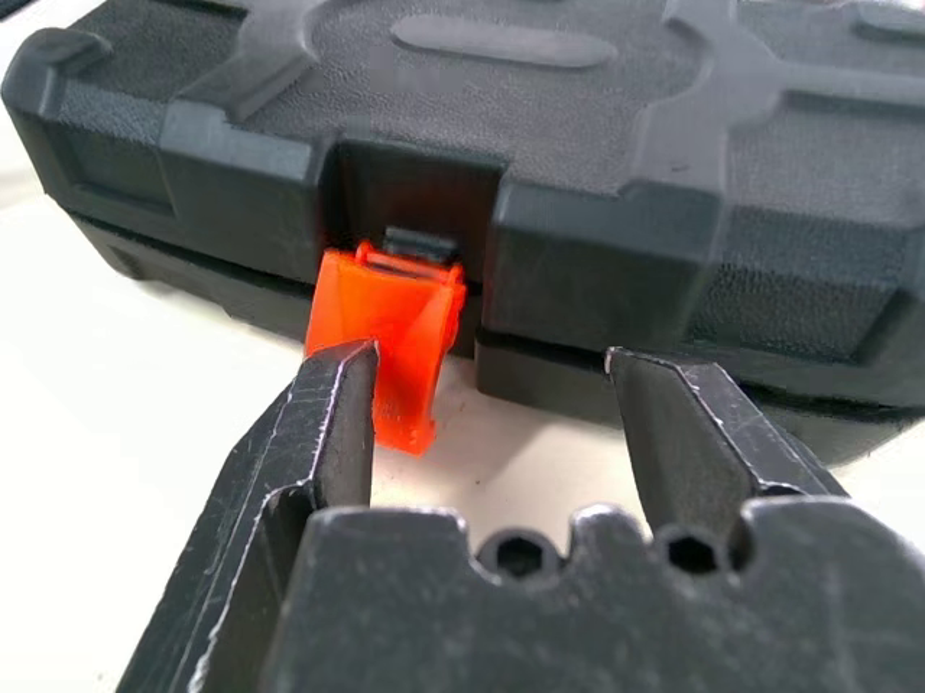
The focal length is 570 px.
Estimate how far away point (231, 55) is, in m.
0.126
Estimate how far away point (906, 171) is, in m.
0.099
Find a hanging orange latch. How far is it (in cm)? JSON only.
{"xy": [392, 340], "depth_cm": 11.3}
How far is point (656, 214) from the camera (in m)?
0.091
